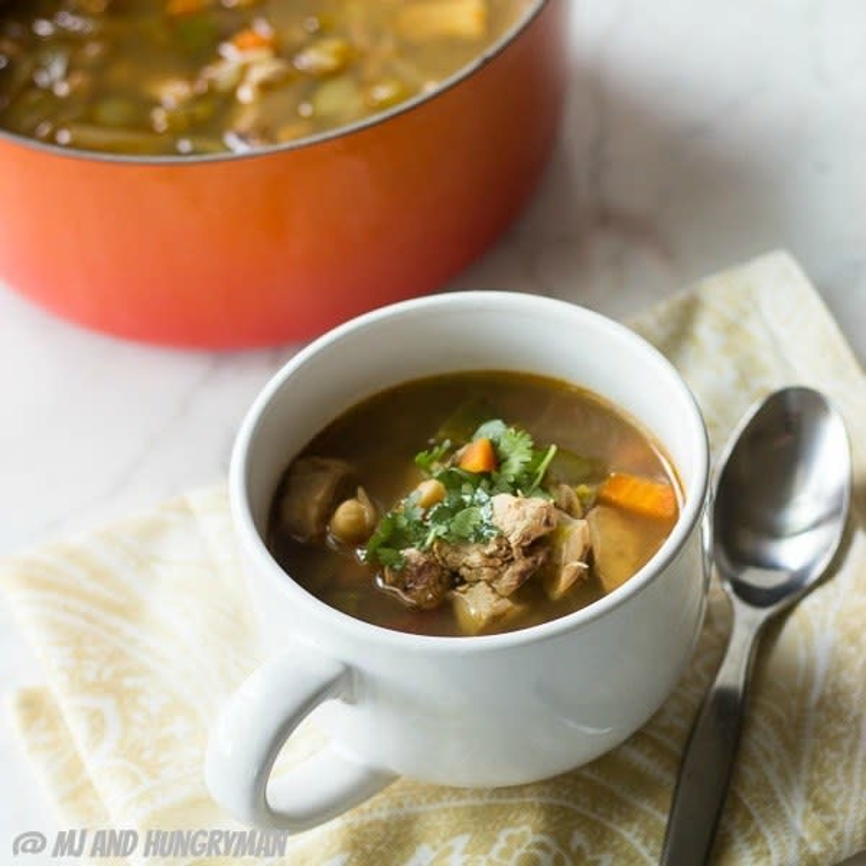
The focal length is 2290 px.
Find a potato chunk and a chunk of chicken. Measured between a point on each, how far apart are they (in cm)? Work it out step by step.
Potato chunk: pixel (614, 546), depth ≈ 54.3 cm
Chunk of chicken: pixel (504, 547), depth ≈ 53.3 cm
Offset in the image plane ≈ 2.6 cm
Depth offset = 54.3 - 53.3 = 1.0 cm
Straight-line distance = √(offset in the image plane² + depth offset²) = √(2.6² + 1.0²) = 2.8 cm
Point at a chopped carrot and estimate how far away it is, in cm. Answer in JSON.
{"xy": [640, 495], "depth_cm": 55.4}
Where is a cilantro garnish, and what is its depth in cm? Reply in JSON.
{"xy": [461, 495], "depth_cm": 54.6}
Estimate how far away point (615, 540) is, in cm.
54.3
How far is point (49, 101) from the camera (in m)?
0.748
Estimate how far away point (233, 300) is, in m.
0.672
